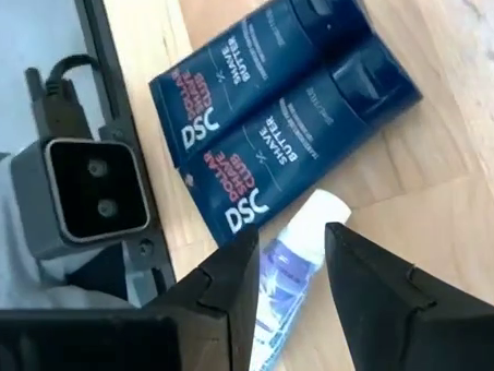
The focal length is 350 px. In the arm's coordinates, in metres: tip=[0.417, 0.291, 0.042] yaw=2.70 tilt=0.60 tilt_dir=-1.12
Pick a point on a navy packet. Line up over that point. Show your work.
Navy packet: at (251, 174)
Spot straight below the gripper: (312, 228)
Offset right in the picture ≈ -0.025 m
Offset up in the picture ≈ 0.019 m
Picture right, in the arm's axes = (cos(yaw), sin(yaw)) = (cos(2.70), sin(2.70)) = (-0.904, 0.427)
Picture up, in the arm's axes = (-sin(yaw), cos(yaw)) = (-0.427, -0.904)
Move = offset right × picture right + offset up × picture up = -0.025 × (-0.904, 0.427) + 0.019 × (-0.427, -0.904) = (0.014, -0.028) m
Goal = tip + move = (0.417, 0.291) + (0.014, -0.028) = (0.431, 0.263) m
Distance to move = √(0.014² + (-0.028)²) = 0.031 m
Lined up to begin with (within 0.02 m)? 0.031 ≥ 0.02, so no
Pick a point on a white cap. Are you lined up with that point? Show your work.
White cap: at (324, 208)
Spot straight below the gripper: (312, 228)
Offset right in the picture ≈ 0.003 m
Offset up in the picture ≈ 0.007 m
Picture right, in the arm's axes = (cos(yaw), sin(yaw)) = (cos(2.70), sin(2.70)) = (-0.904, 0.427)
Picture up, in the arm's axes = (-sin(yaw), cos(yaw)) = (-0.427, -0.904)
Move = offset right × picture right + offset up × picture up = 0.003 × (-0.904, 0.427) + 0.007 × (-0.427, -0.904) = (-0.006, -0.005) m
Goal = tip + move = (0.417, 0.291) + (-0.006, -0.005) = (0.411, 0.286) m
Distance to move = √((-0.006)² + (-0.005)²) = 0.008 m
Lined up (within 0.02 m)? 0.008 < 0.02, so yes
